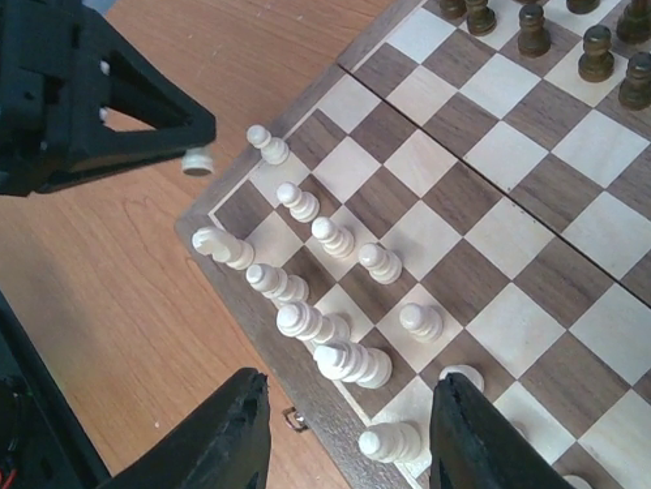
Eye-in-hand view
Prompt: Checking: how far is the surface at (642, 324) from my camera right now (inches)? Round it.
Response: 8

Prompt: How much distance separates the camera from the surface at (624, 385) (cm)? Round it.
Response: 19

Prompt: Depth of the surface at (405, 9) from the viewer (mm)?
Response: 301

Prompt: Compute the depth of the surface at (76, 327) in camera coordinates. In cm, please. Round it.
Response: 36

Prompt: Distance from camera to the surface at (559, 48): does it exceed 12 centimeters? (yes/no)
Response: yes

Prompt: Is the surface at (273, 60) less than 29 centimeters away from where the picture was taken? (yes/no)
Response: no

